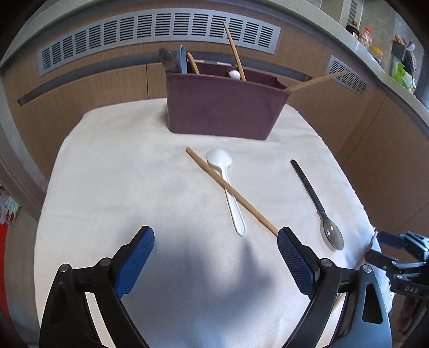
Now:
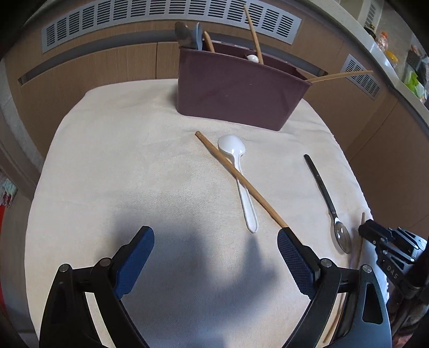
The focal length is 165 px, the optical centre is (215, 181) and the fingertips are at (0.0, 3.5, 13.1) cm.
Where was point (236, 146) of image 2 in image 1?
[223, 159]
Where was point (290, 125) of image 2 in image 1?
[276, 134]
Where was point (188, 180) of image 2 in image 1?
[180, 192]
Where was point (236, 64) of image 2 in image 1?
[218, 82]
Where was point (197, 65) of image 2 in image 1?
[182, 88]
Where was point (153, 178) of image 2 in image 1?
[149, 192]
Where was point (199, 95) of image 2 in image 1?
[187, 114]
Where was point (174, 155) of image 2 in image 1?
[167, 171]
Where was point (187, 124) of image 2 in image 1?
[178, 141]
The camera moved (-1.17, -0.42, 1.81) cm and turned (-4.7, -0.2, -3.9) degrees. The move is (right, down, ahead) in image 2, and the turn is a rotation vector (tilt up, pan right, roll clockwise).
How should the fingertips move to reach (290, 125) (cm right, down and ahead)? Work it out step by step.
Match in image 1: (276, 134)
Lens distortion: too large to triangulate
Estimated depth ≈ 27.8 cm
Right of the camera ≈ 14.2 cm
Down from the camera ≈ -10.5 cm
Offset = (right, down, depth) - fingertips = (14.2, -10.5, 27.8) - (0.0, 3.5, 13.1) = (14.2, -14.0, 14.7) cm
Between the fingers? no
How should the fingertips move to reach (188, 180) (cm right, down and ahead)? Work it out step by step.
Match in image 1: (180, 192)
Lens distortion: small
Without the rotation = (180, 192) rotated by (4.7, 0.2, 3.9) degrees = (180, 176)
Disparity in x = 180 - 188 = -8 px, too small to triangulate
Estimated depth ≈ 17.6 cm
Right of the camera = (x - centre x) × depth / focal length = (188 - 215) × 17.6 / 165 = -2.9 cm
Down from the camera = (y - centre y) × depth / focal length = (180 - 181) × 17.6 / 165 = -0.1 cm
Offset = (right, down, depth) - fingertips = (-2.9, -0.1, 17.6) - (0.0, 3.5, 13.1) = (-2.9, -3.6, 4.5) cm
Between the fingers? no
